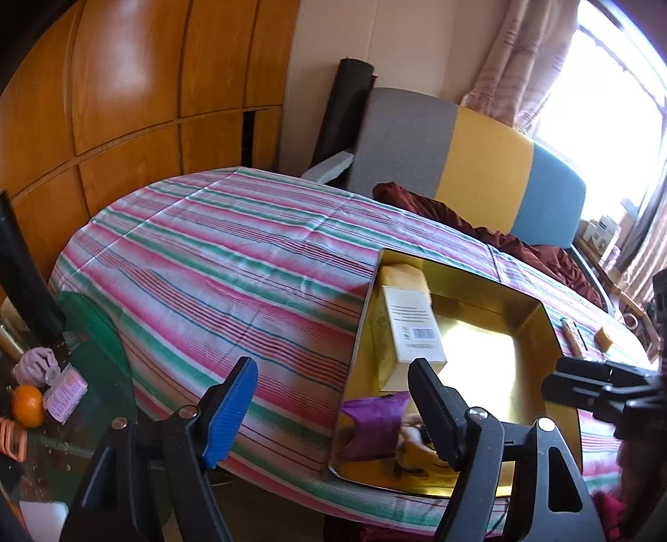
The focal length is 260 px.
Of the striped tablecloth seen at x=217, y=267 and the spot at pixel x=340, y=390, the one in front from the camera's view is the spot at pixel x=340, y=390.
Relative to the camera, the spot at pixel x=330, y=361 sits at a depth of 25cm.
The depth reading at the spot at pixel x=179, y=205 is 46cm.
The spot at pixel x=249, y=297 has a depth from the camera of 30cm.
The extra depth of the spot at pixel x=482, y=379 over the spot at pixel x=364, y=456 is 8cm.
